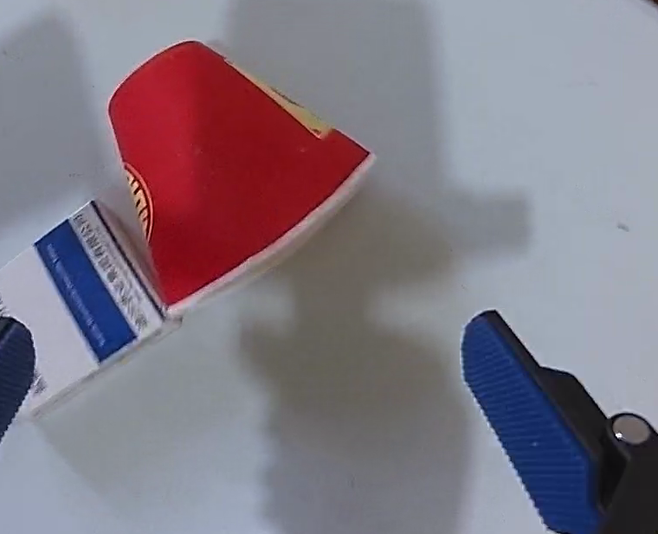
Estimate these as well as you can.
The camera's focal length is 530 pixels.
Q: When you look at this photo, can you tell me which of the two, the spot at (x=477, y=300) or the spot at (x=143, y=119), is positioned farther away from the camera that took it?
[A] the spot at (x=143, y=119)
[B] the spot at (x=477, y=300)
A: B
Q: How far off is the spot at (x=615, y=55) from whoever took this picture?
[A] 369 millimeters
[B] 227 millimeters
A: B
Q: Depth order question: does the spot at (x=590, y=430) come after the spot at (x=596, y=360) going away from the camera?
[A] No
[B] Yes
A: A
